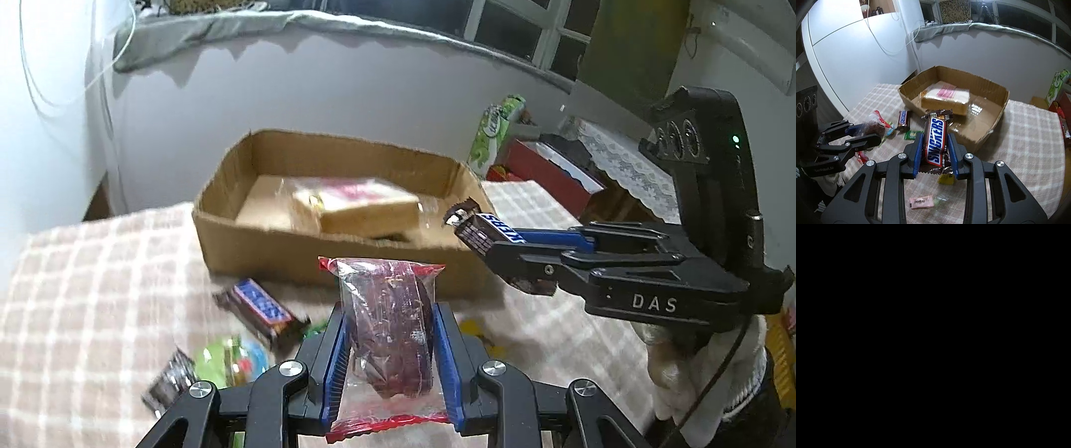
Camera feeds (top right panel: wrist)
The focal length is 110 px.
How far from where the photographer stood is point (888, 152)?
0.727 ft

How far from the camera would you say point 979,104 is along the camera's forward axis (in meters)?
0.264

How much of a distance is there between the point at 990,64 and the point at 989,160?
609 mm

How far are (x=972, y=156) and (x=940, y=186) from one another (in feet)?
0.422

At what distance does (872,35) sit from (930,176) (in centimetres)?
67.2

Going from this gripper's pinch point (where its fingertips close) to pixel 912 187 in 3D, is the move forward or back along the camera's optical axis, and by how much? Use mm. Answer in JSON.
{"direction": "forward", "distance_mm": 30}

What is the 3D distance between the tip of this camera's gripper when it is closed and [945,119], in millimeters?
27

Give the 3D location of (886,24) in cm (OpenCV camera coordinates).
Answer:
(-29.5, -52.2, 45.6)

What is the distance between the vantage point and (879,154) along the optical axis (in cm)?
22.1

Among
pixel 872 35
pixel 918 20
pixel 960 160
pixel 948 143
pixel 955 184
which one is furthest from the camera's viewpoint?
pixel 918 20

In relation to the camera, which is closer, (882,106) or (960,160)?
(960,160)

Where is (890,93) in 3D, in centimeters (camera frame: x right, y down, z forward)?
(-17.5, -6.1, 40.3)

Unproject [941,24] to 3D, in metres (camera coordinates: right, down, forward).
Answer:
(0.093, -1.033, 0.990)

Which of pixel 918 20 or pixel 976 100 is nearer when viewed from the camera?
pixel 976 100

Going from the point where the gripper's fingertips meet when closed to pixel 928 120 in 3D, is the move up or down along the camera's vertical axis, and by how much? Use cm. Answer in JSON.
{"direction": "up", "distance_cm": 2.3}

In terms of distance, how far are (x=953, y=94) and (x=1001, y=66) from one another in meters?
0.533

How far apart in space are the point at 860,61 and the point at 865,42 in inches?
4.33

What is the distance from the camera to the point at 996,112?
0.236m

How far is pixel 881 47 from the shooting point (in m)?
0.493

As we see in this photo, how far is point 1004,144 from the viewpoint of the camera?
180mm

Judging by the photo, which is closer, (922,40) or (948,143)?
(948,143)

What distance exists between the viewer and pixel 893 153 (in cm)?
22.0

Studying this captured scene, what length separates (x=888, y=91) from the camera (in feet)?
1.376

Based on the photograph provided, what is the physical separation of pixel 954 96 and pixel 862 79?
479 millimetres

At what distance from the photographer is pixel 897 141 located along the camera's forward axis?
242mm

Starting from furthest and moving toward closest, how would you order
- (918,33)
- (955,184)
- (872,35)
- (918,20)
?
(918,20)
(918,33)
(872,35)
(955,184)

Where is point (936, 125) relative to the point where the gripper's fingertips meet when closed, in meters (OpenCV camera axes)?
(0.002, -0.018, -0.008)
